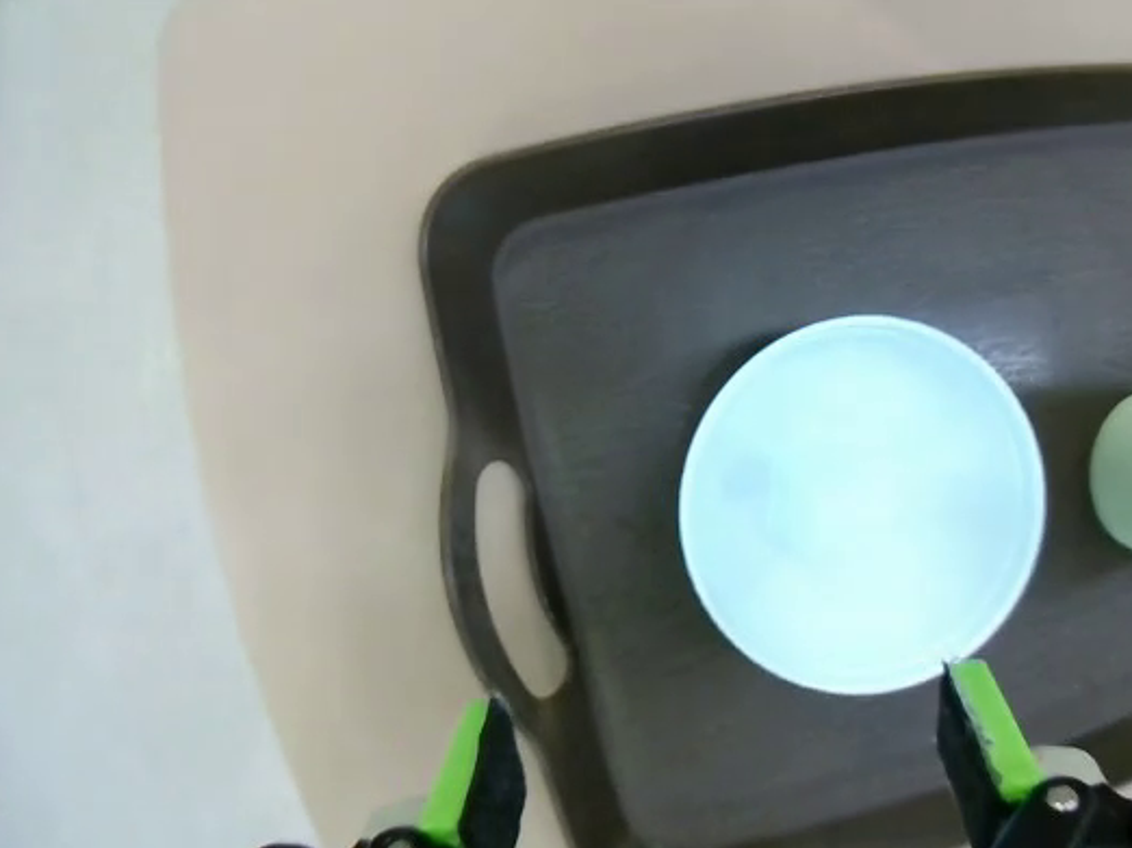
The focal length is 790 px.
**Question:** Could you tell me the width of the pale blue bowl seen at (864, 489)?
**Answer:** 12.9 centimetres

